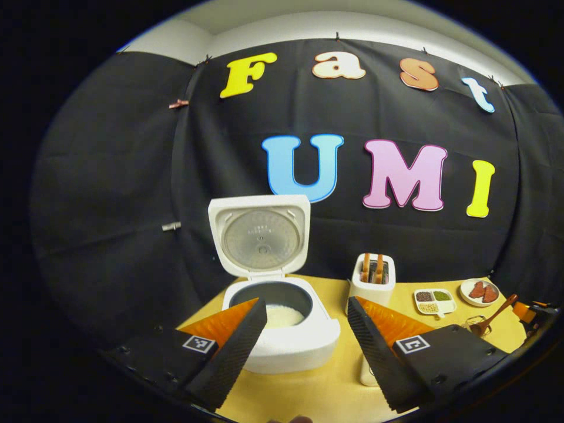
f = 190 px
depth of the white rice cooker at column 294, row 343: 22.5 centimetres
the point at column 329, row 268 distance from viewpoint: 73.5 centimetres
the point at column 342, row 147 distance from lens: 66.0 centimetres
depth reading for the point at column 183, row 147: 81.4 centimetres
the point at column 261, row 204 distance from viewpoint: 41.2 centimetres
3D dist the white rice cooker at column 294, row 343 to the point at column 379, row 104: 88.2 centimetres
